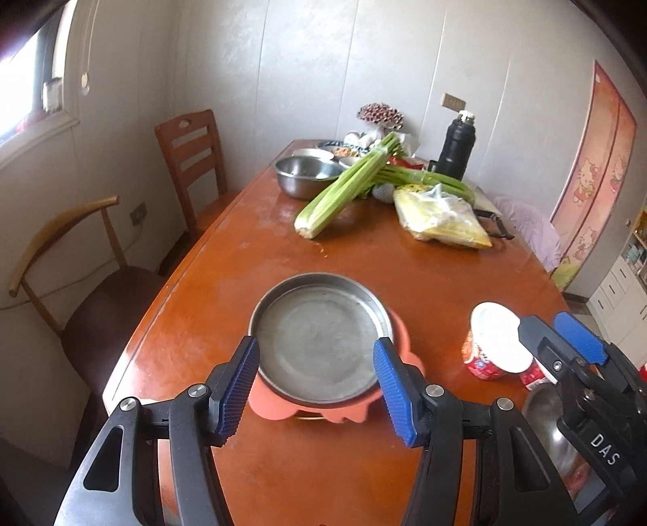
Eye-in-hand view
Input: Is pixel x=326, y=250 further back in the scene than pixel x=411, y=318? Reply YES or NO.
Output: YES
Input: Guess how far pixel x=434, y=363 is from the lens. Roughly is fine.
Output: 27 centimeters
Input: How far is pixel x=434, y=363 to pixel x=459, y=361? Roughly is fine.
Output: 4 centimeters
Input: need distance pixel x=160, y=184 to pixel x=153, y=412
Roughly is fine.
Output: 135 centimeters
Input: Give me the direct distance from pixel x=411, y=318 to pixel x=326, y=250. Roughly is fine.
Output: 17 centimeters
Input: Pixel x=160, y=184 further away than pixel x=459, y=361? Reply YES or NO.
Output: YES
